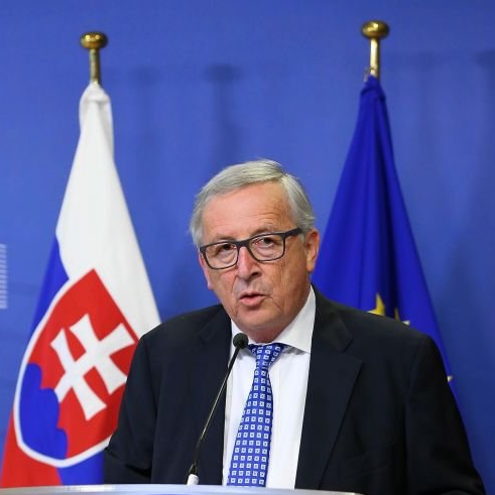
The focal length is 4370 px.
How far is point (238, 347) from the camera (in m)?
5.108
